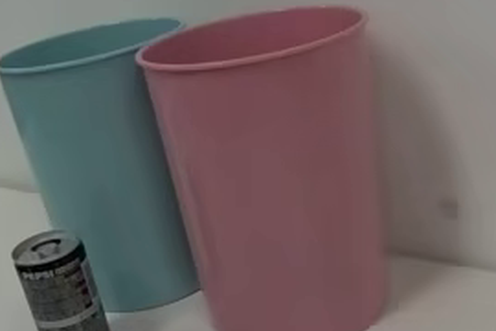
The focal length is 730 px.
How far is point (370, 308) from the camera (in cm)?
53.8
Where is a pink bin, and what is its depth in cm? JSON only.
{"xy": [278, 171], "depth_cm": 47.0}
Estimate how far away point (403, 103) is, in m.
0.57
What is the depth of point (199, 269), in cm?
55.9
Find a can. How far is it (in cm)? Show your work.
Position in the image: (63, 304)
Endpoints: (31, 313), (98, 291)
Span in the image = sqrt((98 - 31)^2 + (313 - 291)^2) = 71 px
Real span ≈ 5.0 cm
Distance from the camera = focal length * real span / span in the image = 730 * 5.0 / 71 = 51.4 cm
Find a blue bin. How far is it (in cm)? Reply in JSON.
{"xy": [107, 160], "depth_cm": 56.8}
